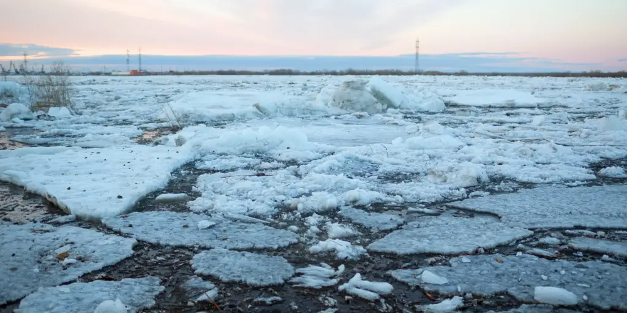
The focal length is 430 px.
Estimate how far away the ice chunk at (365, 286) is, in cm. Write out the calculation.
Endpoints: (338, 289), (393, 288)
Actual size: about 30.1 cm
Apparent size = sqrt((393 - 338)^2 + (289 - 288)^2) = 55 px
Distance = focal length * actual size / apparent size = 430 * 30.1 / 55 = 235.3 cm
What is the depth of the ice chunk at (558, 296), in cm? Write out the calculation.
Endpoints: (533, 292), (578, 299)
Actual size: about 23.5 cm
Apparent size = sqrt((578 - 533)^2 + (299 - 292)^2) = 46 px
Distance = focal length * actual size / apparent size = 430 * 23.5 / 46 = 219.7 cm
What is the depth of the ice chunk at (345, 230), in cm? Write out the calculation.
Endpoints: (326, 230), (359, 232)
Actual size: about 24.7 cm
Apparent size = sqrt((359 - 326)^2 + (232 - 230)^2) = 33 px
Distance = focal length * actual size / apparent size = 430 * 24.7 / 33 = 321.8 cm
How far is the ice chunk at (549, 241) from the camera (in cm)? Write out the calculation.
Endpoints: (539, 239), (561, 242)
Actual size: about 15.7 cm
Apparent size = sqrt((561 - 539)^2 + (242 - 239)^2) = 22 px
Distance = focal length * actual size / apparent size = 430 * 15.7 / 22 = 306.9 cm
